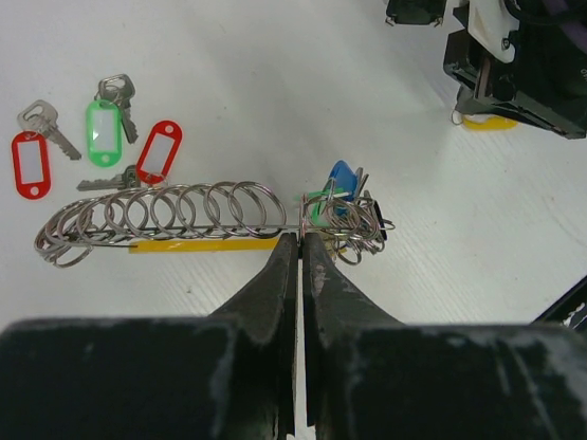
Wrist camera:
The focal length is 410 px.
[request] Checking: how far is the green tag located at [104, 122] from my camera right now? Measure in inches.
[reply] 11.6 inches
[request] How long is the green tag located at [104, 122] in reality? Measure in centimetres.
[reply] 4.8 centimetres
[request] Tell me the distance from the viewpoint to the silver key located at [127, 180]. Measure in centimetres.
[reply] 29.4 centimetres
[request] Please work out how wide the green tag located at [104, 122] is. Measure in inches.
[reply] 0.9 inches
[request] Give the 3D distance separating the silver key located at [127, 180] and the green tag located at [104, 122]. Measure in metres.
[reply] 0.045 metres
